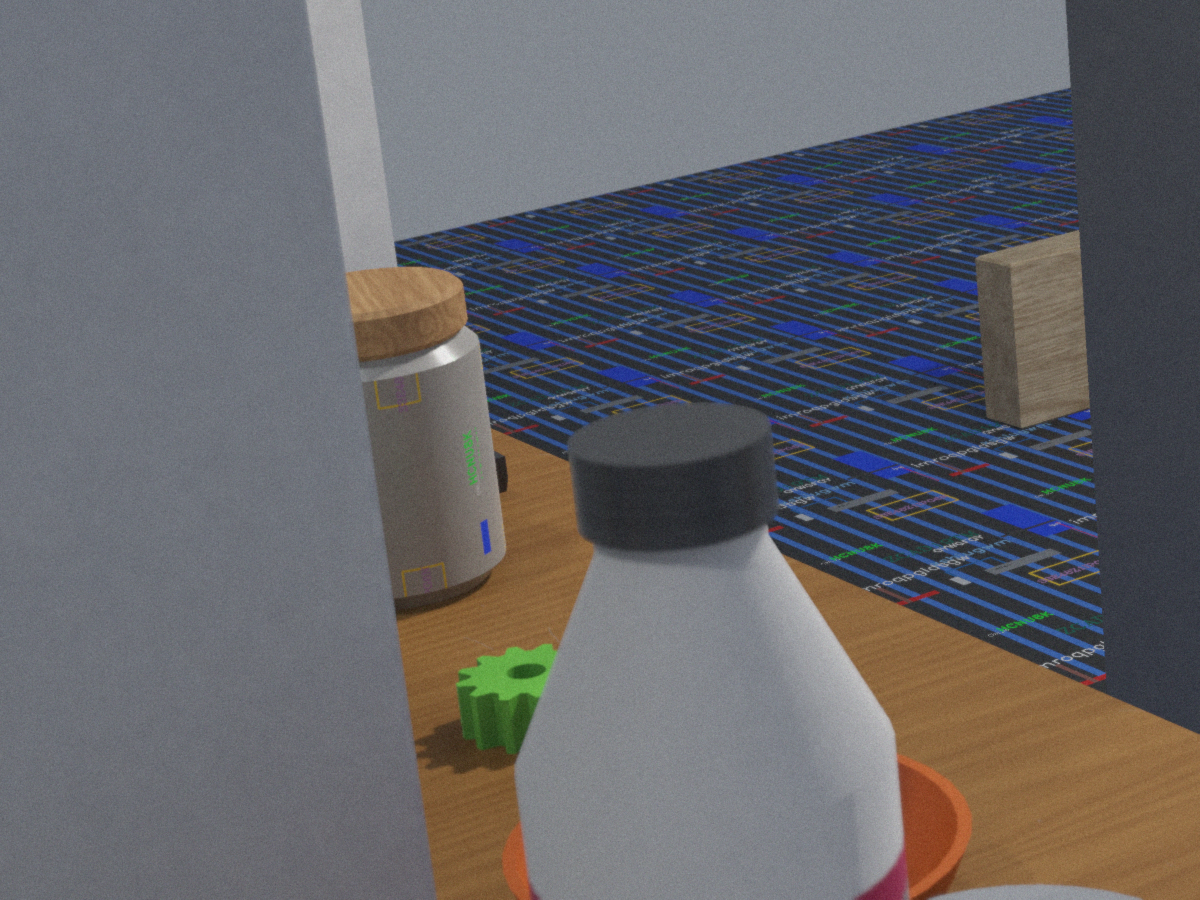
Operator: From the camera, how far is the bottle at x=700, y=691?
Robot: roughly 37 cm
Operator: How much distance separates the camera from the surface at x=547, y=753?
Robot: roughly 39 cm
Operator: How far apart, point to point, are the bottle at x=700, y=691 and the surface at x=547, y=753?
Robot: roughly 3 cm
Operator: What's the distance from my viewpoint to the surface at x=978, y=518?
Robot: roughly 341 cm
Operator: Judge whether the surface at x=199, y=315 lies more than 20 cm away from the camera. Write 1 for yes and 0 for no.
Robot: 1
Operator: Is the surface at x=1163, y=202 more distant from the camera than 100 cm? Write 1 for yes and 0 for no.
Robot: 1
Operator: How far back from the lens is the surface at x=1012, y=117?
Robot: roughly 598 cm
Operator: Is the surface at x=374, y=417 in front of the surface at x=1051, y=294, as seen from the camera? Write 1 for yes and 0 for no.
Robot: 1
